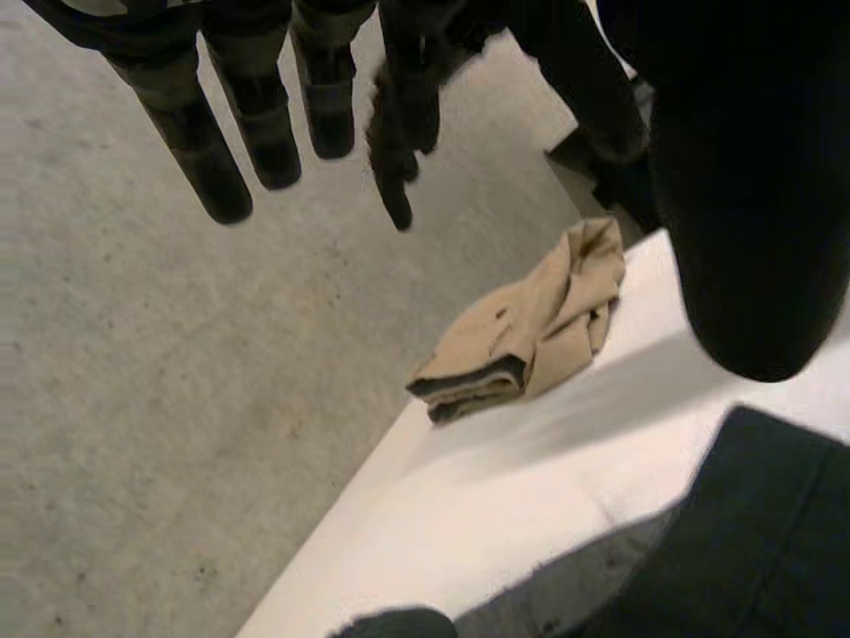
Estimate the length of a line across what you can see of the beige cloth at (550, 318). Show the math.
True span ≈ 26.8 cm
Opposite edges: (429, 414), (623, 261)
Span in the image = √((623 - 429)² + (414 - 261)²) = 247 px
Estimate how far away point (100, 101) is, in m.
0.774
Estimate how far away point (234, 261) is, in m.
0.792
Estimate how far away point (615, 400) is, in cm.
36.2
